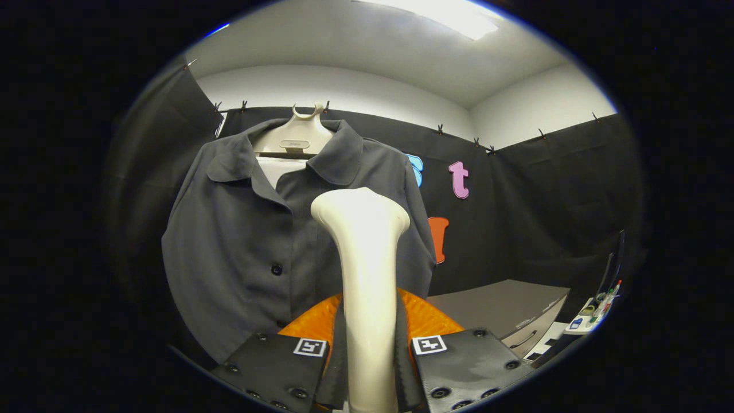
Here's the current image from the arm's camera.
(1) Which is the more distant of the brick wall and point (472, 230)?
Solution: There isn't a brick wall in this view.
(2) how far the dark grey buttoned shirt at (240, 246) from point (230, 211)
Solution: 5.9cm
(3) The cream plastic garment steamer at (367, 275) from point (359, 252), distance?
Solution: 1.9cm
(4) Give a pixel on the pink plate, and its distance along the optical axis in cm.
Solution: This photo doesn't show any pink plate.
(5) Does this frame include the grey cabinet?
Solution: yes
